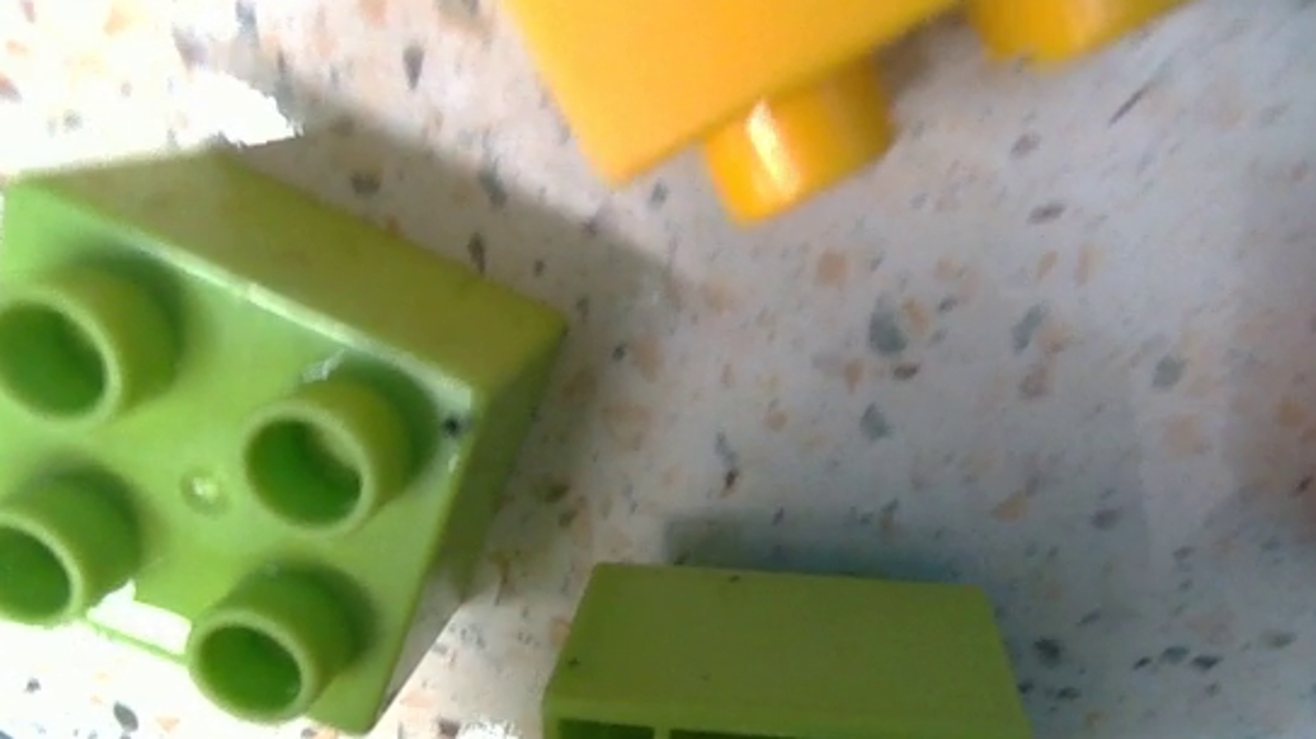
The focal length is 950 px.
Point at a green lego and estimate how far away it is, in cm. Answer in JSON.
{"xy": [258, 408], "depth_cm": 5.6}
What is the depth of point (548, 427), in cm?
8.0
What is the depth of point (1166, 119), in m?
0.07
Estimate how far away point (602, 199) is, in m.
0.07
